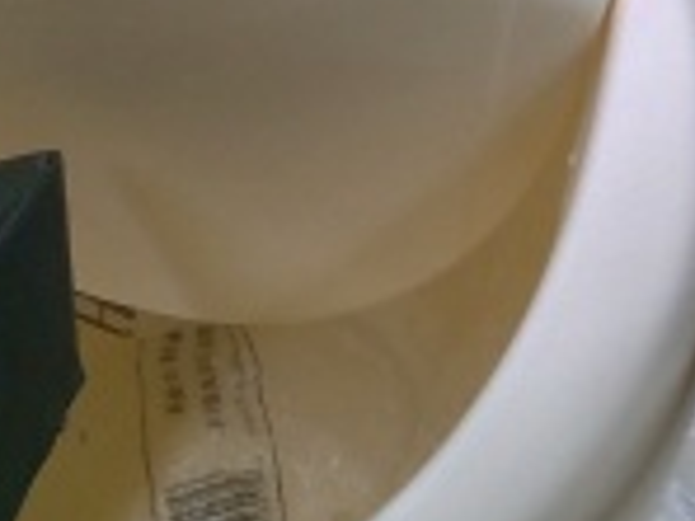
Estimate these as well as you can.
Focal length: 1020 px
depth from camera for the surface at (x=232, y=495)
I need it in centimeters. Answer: About 23.2 cm
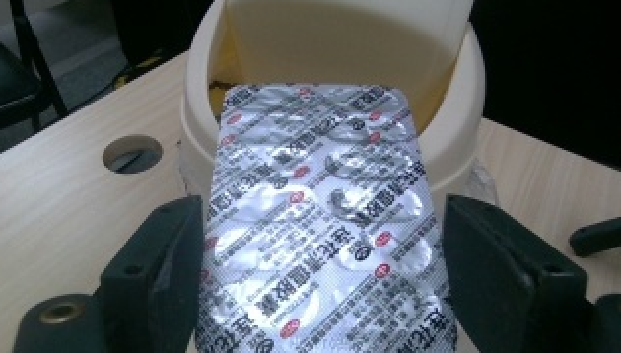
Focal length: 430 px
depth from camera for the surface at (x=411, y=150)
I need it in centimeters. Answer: About 12.6 cm
